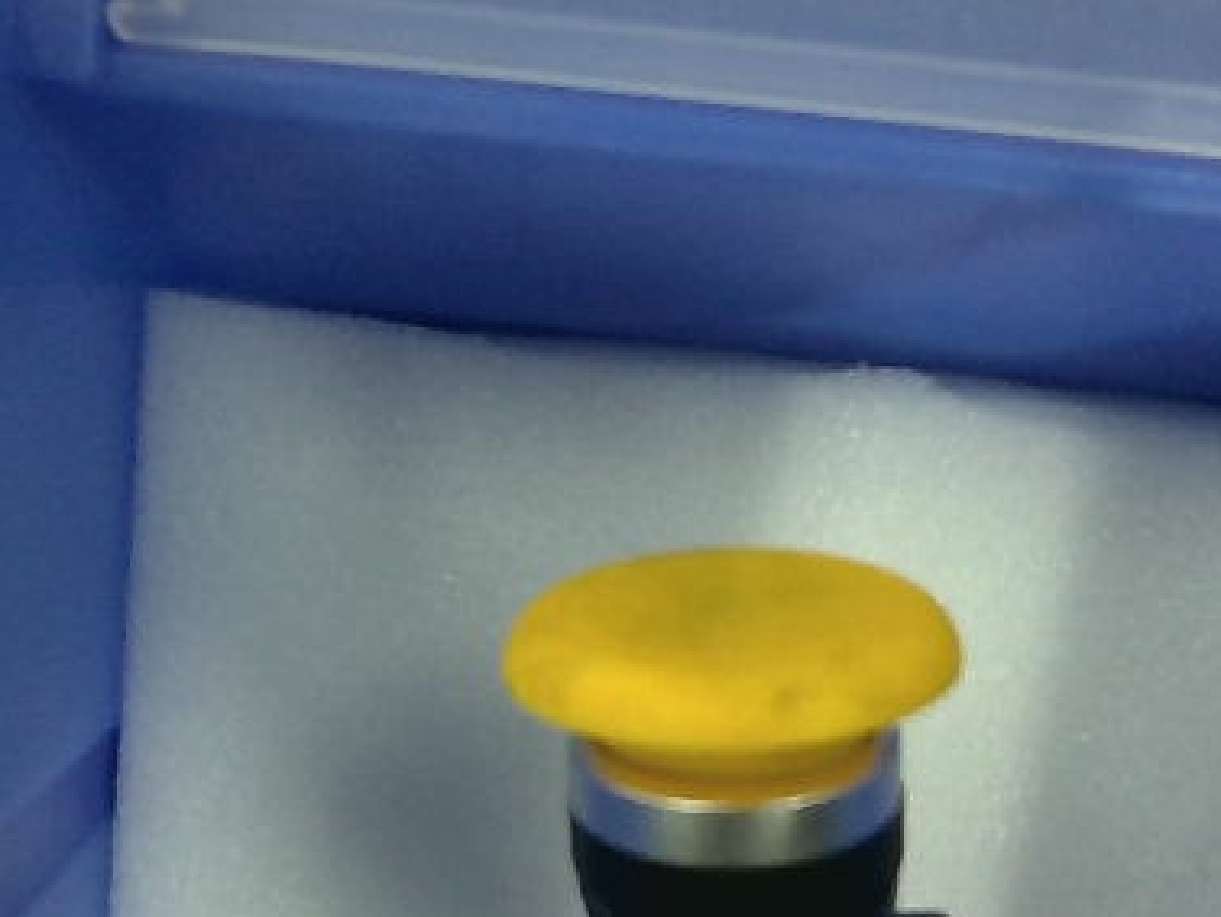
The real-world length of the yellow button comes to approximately 43 mm.
